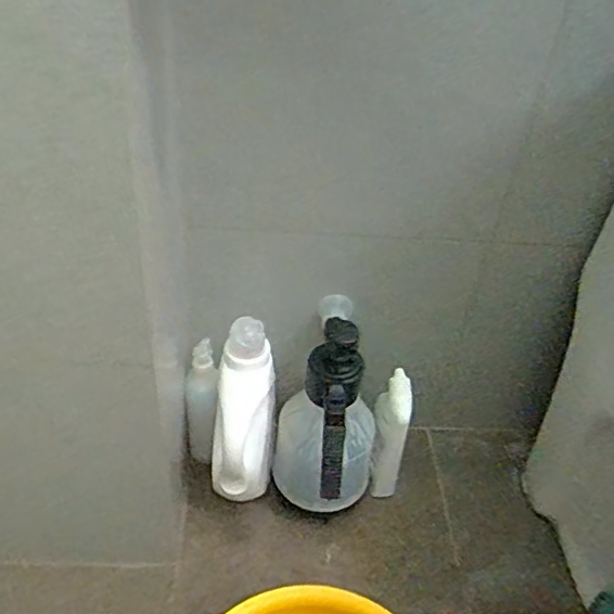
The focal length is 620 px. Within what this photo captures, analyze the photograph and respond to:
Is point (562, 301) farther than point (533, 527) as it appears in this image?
No

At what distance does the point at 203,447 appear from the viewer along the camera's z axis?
2.937 ft

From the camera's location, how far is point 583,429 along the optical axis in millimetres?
866

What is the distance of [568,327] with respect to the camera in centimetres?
85.4

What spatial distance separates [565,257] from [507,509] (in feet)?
1.339

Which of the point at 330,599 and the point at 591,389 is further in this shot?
the point at 591,389

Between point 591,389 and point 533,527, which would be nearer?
point 591,389

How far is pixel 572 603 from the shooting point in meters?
0.864

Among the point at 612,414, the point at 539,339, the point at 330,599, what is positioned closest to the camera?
the point at 330,599

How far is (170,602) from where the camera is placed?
2.687ft

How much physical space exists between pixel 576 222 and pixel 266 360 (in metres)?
0.437

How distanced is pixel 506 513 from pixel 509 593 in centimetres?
11.9

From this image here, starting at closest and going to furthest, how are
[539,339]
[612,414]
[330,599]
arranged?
[330,599]
[612,414]
[539,339]

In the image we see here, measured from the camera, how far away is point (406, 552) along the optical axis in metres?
0.903

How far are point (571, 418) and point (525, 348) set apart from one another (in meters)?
0.115

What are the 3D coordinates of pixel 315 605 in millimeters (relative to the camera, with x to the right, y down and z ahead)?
(9, 345, 714)

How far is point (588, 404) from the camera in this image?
836mm

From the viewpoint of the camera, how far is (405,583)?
0.876 metres

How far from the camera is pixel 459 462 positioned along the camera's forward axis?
1.004m

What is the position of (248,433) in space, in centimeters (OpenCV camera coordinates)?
(-7.8, 17.0, 82.9)

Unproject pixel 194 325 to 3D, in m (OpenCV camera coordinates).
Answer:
(-0.164, 0.028, 0.904)

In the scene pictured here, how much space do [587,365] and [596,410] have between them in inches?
2.63

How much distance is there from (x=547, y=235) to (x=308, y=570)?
1.837 feet
